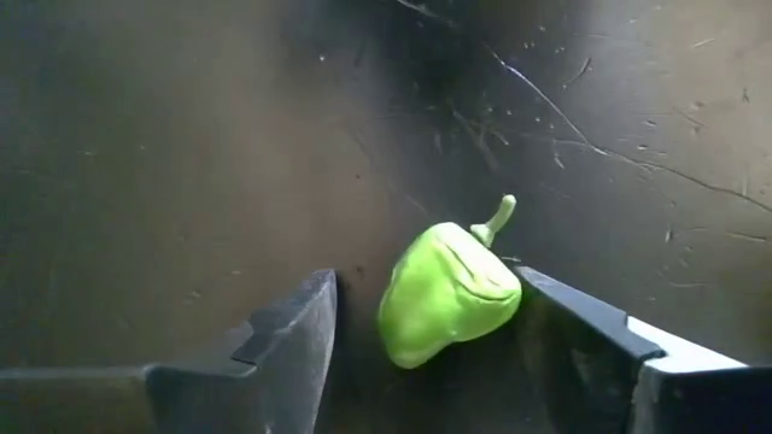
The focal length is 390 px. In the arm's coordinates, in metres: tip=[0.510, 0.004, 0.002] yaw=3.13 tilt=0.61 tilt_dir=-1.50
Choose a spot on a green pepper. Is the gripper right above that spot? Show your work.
Green pepper: at (446, 293)
Spot straight below the gripper: (430, 285)
Offset right in the image ≈ 0.003 m
Offset up in the image ≈ -0.003 m
Image right, in the arm's axes = (cos(yaw), sin(yaw)) = (cos(3.13), sin(3.13)) = (-1.000, 0.012)
Image up, in the arm's axes = (-sin(yaw), cos(yaw)) = (-0.012, -1.000)
Move = offset right × image right + offset up × image up = 0.003 × (-1.000, 0.012) + (-0.003) × (-0.012, -1.000) = (-0.003, 0.003) m
New position = tip + move = (0.510, 0.004) + (-0.003, 0.003) = (0.507, 0.007) m
Distance to move = √((-0.003)² + 0.003²) = 0.004 m
Lined up (within 0.02 m)? 0.004 < 0.02, so yes
